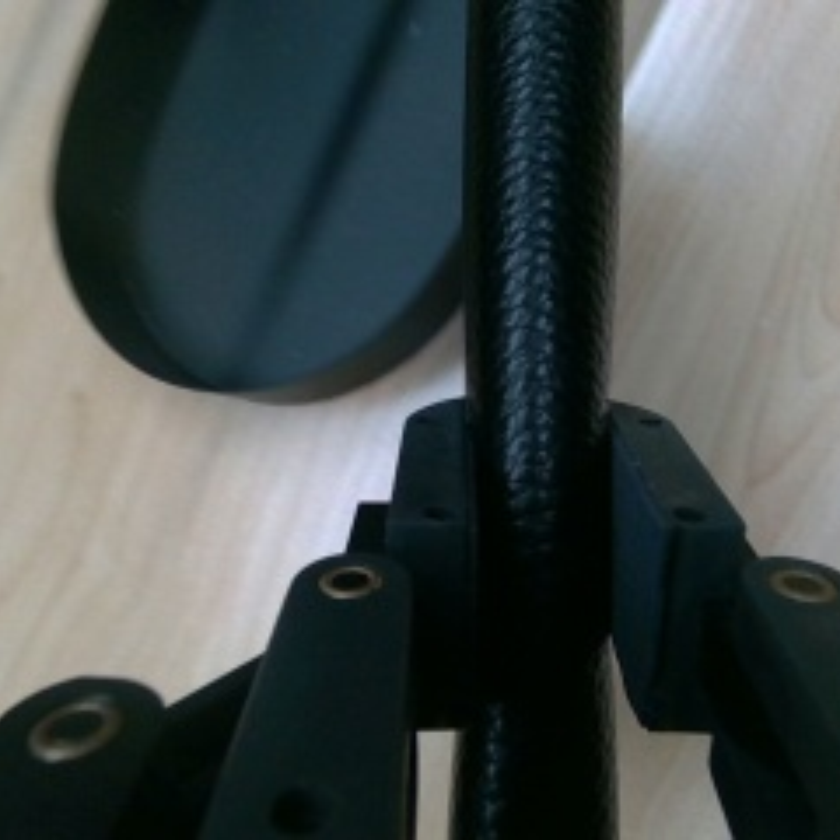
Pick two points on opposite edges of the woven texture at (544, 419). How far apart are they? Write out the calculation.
Real span ≈ 1.7 cm
Opposite edges: (470, 419), (603, 420)
Span in the image = √((603 − 470)² + (420 − 419)²) = 133 px
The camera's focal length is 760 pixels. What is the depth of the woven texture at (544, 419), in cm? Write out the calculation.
Distance from the camera = focal length × real span / span in the image = 760 × 1.7 / 133 = 9.7 cm
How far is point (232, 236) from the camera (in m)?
0.260
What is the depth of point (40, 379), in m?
0.286
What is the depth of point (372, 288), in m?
0.240
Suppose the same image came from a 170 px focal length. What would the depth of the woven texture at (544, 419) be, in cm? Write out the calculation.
Distance from the camera = focal length × real span / span in the image = 170 × 1.7 / 133 = 2.2 cm
